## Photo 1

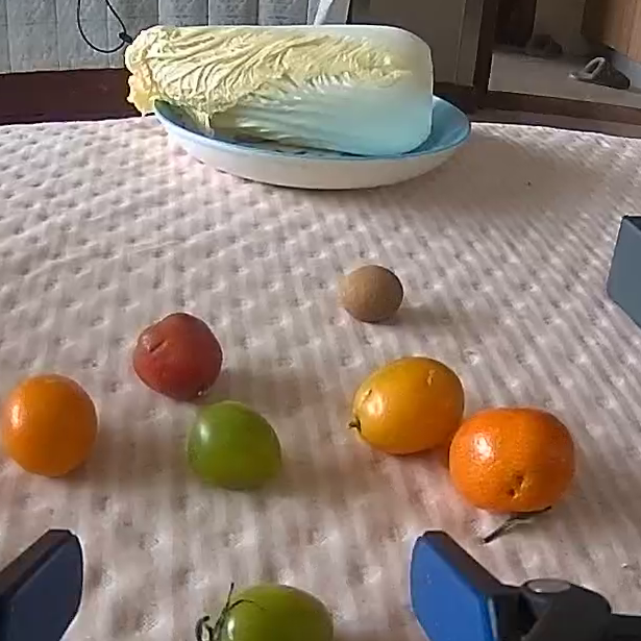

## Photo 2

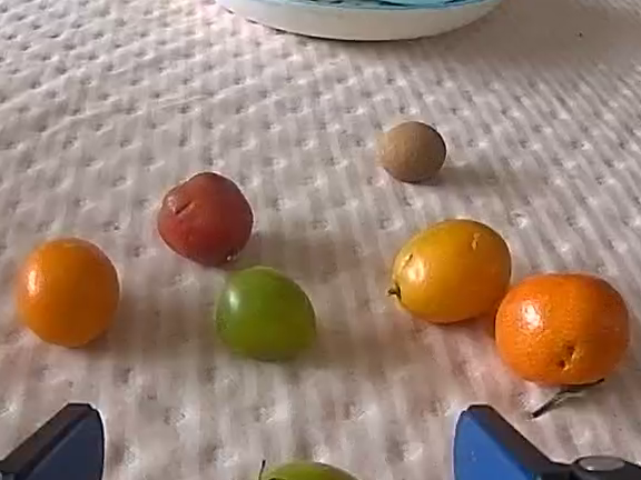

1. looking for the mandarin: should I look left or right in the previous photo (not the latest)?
Right.
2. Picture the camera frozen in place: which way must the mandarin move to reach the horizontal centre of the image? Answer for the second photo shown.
Left.
